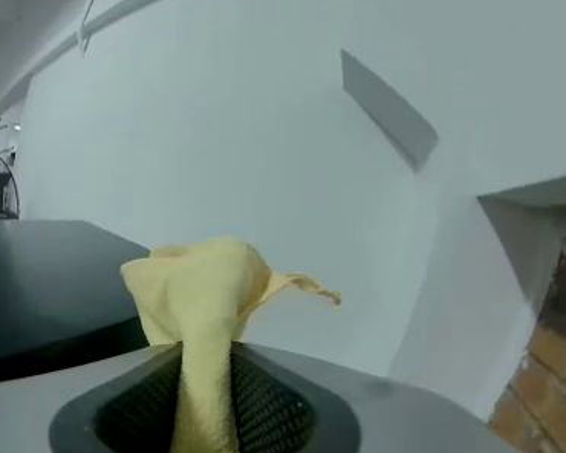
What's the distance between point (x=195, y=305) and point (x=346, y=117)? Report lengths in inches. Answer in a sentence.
The distance separating point (x=195, y=305) and point (x=346, y=117) is roughly 20.6 in.
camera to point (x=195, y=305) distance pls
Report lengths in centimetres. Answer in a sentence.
Seen from the camera, point (x=195, y=305) lies at a depth of 10.5 cm.
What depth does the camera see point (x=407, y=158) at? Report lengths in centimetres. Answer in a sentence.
Seen from the camera, point (x=407, y=158) lies at a depth of 47.3 cm.
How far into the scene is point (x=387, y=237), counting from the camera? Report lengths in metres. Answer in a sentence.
The camera sees point (x=387, y=237) at a depth of 0.477 m.
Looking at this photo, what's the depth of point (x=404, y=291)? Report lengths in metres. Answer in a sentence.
Along the camera's viewing axis, point (x=404, y=291) is 0.444 m out.
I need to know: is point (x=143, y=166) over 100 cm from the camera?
no
